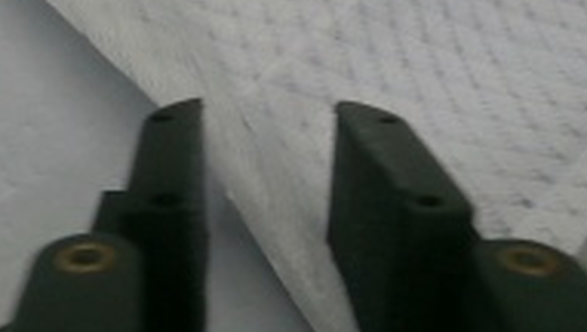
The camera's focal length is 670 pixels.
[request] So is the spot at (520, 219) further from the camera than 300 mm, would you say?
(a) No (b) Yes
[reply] a
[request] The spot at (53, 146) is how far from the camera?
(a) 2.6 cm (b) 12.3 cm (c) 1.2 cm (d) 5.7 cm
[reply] b
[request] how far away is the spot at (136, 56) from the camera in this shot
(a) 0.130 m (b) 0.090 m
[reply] a
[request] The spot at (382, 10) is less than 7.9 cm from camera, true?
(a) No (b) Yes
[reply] a
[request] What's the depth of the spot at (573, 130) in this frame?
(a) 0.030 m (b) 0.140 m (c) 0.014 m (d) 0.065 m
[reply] b
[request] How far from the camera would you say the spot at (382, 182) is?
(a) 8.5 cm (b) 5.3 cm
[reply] a
